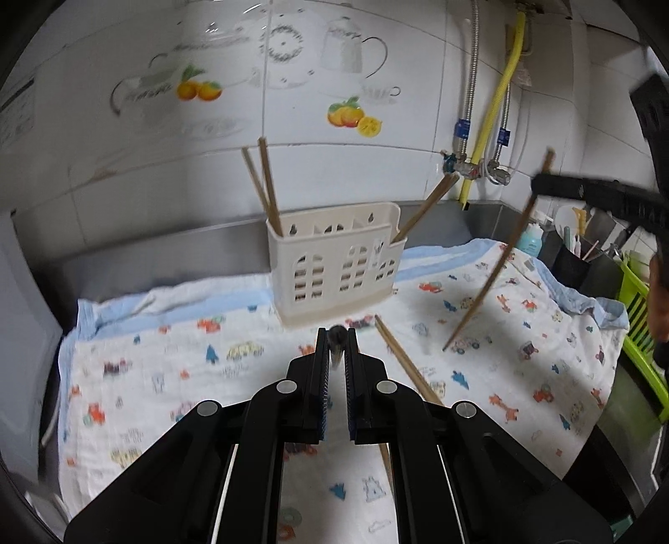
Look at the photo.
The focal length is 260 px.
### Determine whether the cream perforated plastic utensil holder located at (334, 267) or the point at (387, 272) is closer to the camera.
cream perforated plastic utensil holder located at (334, 267)

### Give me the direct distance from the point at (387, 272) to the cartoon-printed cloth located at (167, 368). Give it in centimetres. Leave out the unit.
34.4

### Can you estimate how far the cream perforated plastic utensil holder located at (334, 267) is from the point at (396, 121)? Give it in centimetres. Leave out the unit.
29.2

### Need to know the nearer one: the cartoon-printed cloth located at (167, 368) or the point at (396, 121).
cartoon-printed cloth located at (167, 368)

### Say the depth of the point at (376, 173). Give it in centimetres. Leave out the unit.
44.1

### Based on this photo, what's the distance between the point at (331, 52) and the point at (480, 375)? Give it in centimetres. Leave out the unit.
51.5

